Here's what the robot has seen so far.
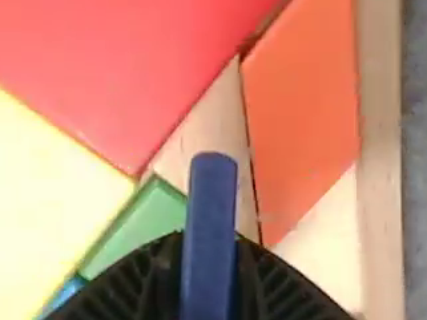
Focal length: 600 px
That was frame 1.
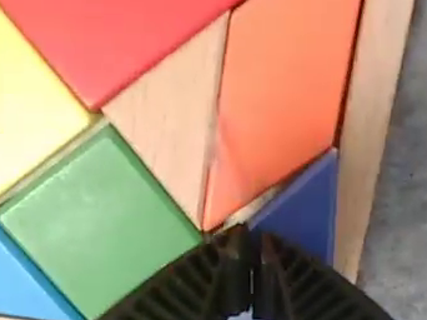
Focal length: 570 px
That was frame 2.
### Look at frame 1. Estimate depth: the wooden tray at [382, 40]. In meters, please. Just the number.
0.132

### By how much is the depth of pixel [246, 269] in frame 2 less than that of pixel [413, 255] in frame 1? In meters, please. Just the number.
0.042

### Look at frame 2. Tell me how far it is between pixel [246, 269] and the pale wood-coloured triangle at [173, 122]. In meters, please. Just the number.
0.037

